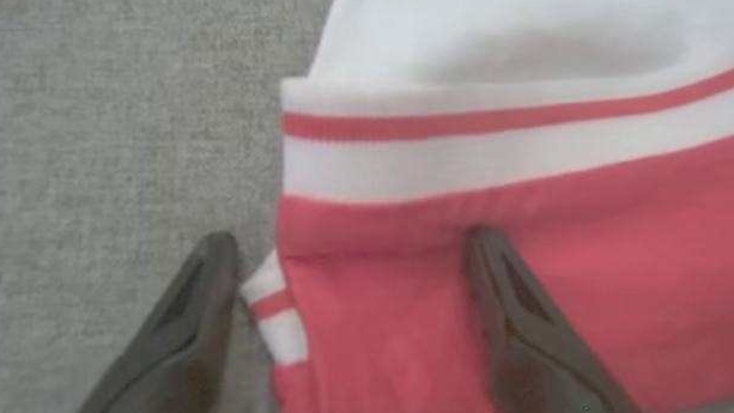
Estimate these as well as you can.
**Question:** Pick the nearer of point (x=713, y=37) and point (x=508, y=283).
[A] point (x=713, y=37) [B] point (x=508, y=283)
**Answer:** [B]

**Question:** For this image, determine the depth of point (x=520, y=113).
[A] 10.3 cm [B] 22.2 cm
**Answer:** [A]

**Question:** How far off is point (x=588, y=109) from whoever took this picture?
[A] 10.7 cm [B] 21.2 cm
**Answer:** [A]

**Question:** What's the camera depth reading for point (x=447, y=376)?
[A] 9.1 cm [B] 4.8 cm [C] 2.6 cm [D] 1.4 cm
**Answer:** [A]

**Question:** Tell me how far into the scene point (x=607, y=356) sits, measured from the camera.
[A] 17.1 cm [B] 9.4 cm
**Answer:** [B]

**Question:** Estimate how far from the lens point (x=399, y=125) is.
[A] 5.1 cm [B] 9.6 cm
**Answer:** [B]

